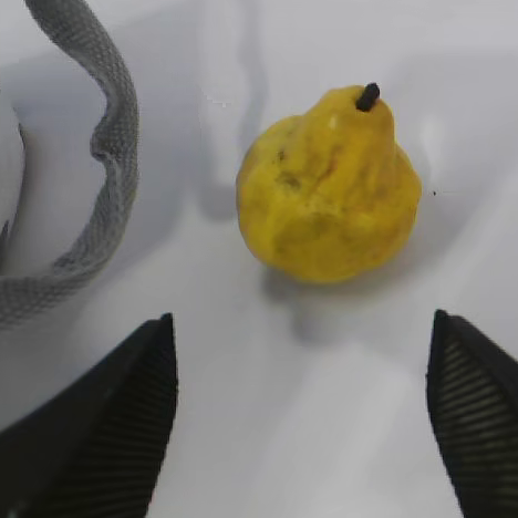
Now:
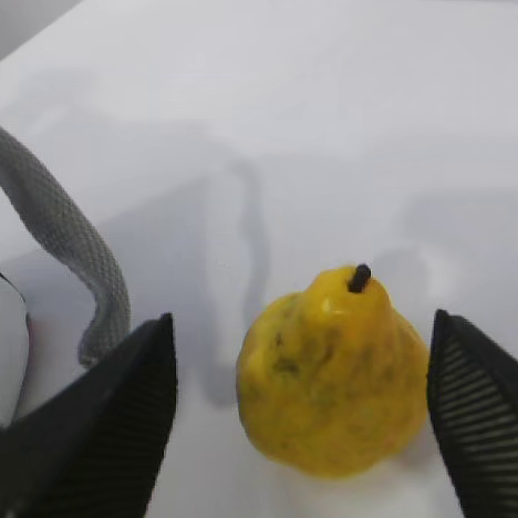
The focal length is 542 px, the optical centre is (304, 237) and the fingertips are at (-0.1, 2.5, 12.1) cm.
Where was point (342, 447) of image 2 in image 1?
[333, 255]
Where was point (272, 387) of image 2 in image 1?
[273, 199]
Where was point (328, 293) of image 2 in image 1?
[335, 111]
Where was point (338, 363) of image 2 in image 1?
[337, 178]
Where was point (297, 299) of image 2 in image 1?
[299, 119]
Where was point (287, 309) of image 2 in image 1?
[290, 128]
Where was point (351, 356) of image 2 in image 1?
[351, 173]
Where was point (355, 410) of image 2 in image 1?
[348, 222]
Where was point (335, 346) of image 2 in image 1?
[337, 162]
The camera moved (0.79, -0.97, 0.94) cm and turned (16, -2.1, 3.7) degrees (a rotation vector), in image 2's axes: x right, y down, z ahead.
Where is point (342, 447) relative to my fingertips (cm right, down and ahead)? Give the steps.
Match in image 1: (333, 255)
Lens distortion: small
With the camera's turn undone = (333, 255) rotated by (-16, 2.1, -3.7) degrees = (361, 410)
Shift in y = 410 - 447 = -37 px
Pixels from centre = 410 - 237 = 173 px
Depth = (focal length * move down - pixels from centre * move ahead) / shift = (542 * (-0.97) - 173 * 0.94) / (-37) = (-525.74 - 162.62) / (-37) = -688.36 / (-37) = 18.6 cm
Right of the camera = (x - centre x) * depth / focal length = (342 - 304) * 18.6 / 542 = 1.3 cm
Down from the camera = (y - centre y) * depth / focal length = (447 - 237) * 18.6 / 542 = 7.2 cm
Offset = (right, down, depth) - fingertips = (1.3, 7.2, 18.6) - (-0.1, 2.5, 12.1) = (1.4, 4.7, 6.5) cm
Between the fingers? no
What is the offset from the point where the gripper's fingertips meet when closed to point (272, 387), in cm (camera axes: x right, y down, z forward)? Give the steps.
Match in image 1: (273, 199)
Lens distortion: small
With the camera's turn undone = (273, 199) rotated by (-16, 2.1, -3.7) degrees = (295, 353)
Shift in y = 353 - 387 = -34 px
Pixels from centre = 353 - 237 = 116 px
Depth = (focal length * move down - pixels from centre * move ahead) / shift = (542 * (-0.97) - 116 * 0.94) / (-34) = (-525.74 - 109.04) / (-34) = -634.78 / (-34) = 18.7 cm
Right of the camera = (x - centre x) * depth / focal length = (272 - 304) * 18.7 / 542 = -1.1 cm
Down from the camera = (y - centre y) * depth / focal length = (387 - 237) * 18.7 / 542 = 5.2 cm
Offset = (right, down, depth) - fingertips = (-1.1, 5.2, 18.7) - (-0.1, 2.5, 12.1) = (-1.0, 2.7, 6.6) cm
Between the fingers? no
